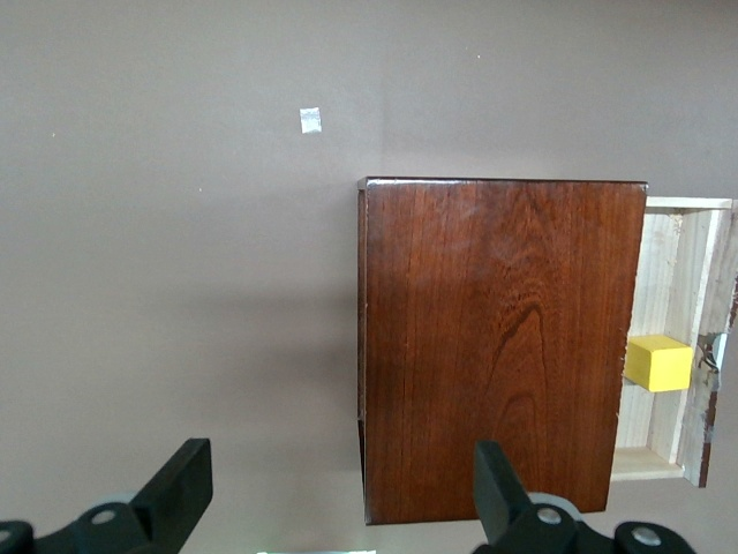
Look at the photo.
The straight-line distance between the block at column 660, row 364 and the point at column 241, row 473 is 569 mm.
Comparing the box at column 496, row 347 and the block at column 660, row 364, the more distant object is the block.
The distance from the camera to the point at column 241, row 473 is 653 mm.
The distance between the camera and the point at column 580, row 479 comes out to 461 mm.
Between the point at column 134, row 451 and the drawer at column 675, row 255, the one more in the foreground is the drawer at column 675, row 255.
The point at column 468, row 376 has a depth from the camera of 426 mm.
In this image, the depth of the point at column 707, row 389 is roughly 499 mm.
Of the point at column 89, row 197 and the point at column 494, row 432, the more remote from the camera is the point at column 89, row 197.
